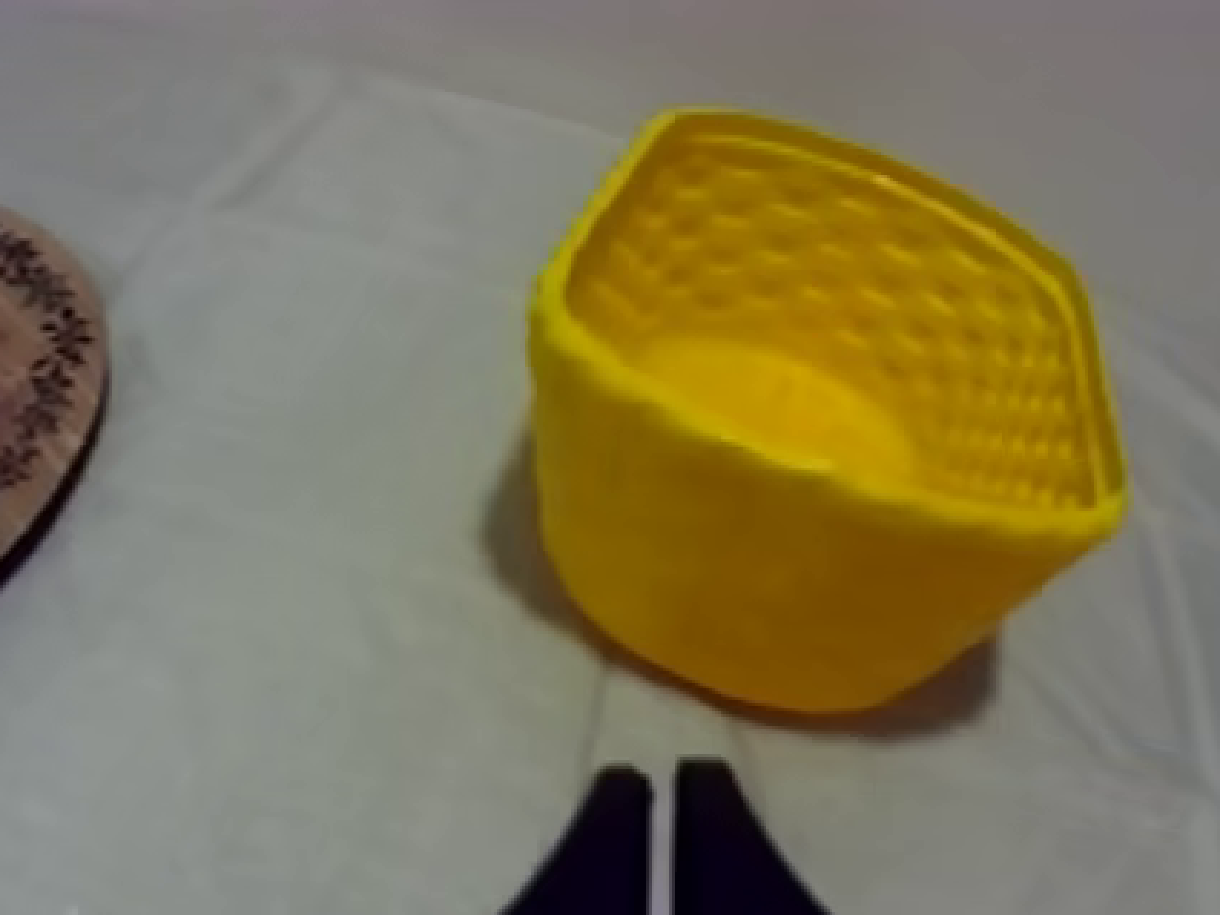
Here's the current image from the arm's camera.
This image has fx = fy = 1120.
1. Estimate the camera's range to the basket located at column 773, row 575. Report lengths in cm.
Around 29.3 centimeters.
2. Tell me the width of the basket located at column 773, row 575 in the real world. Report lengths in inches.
roughly 6.3 inches
